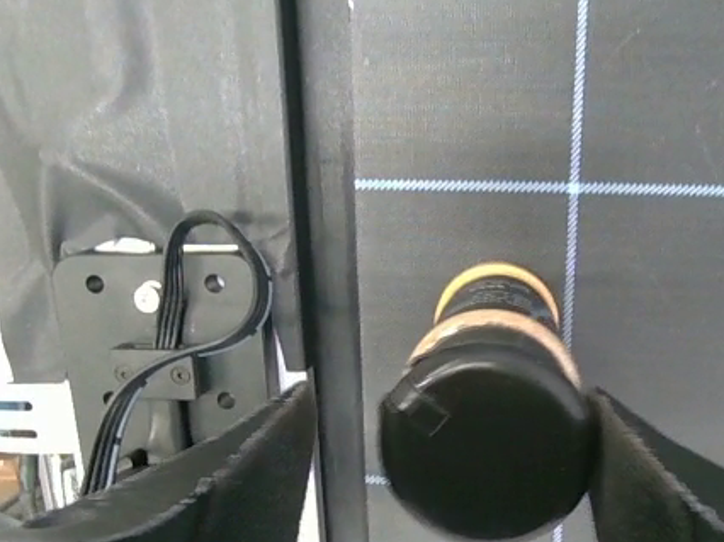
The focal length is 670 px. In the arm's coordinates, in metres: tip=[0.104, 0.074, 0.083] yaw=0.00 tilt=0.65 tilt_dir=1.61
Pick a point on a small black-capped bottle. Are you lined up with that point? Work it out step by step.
Small black-capped bottle: pixel (486, 434)
Spot straight below the gripper: (445, 402)
Offset right in the picture ≈ 0.009 m
Offset up in the picture ≈ 0.004 m
Picture right, in the arm's axes = (cos(yaw), sin(yaw)) = (cos(0.00), sin(0.00)) = (1.000, 0.000)
Picture up, in the arm's axes = (-sin(yaw), cos(yaw)) = (0.000, 1.000)
Move = offset right · picture right + offset up · picture up = 0.009 · (1.000, 0.000) + 0.004 · (0.000, 1.000) = (0.009, 0.004) m
New position = tip + move = (0.104, 0.074) + (0.009, 0.004) = (0.113, 0.078) m
Length of the move = √(0.009² + 0.004²) = 0.010 m
Lined up (within 0.02 m)? 0.010 < 0.02, so yes
